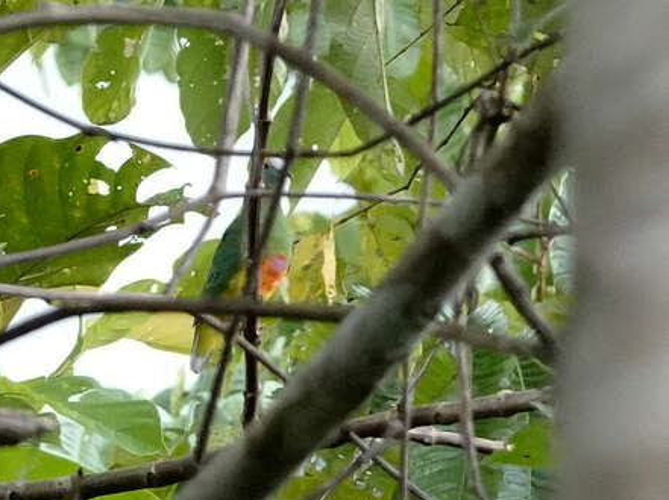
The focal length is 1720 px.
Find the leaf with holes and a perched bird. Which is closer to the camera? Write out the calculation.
Leaf with holes: at (44, 205), depth ≈ 162.7 cm
Perched bird: at (235, 265), depth ≈ 180.6 cm
Depths: 162.7 < 180.6
Closer to the camera: leaf with holes
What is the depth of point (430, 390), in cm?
154.7
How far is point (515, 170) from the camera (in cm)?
81.9
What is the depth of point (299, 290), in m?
1.463
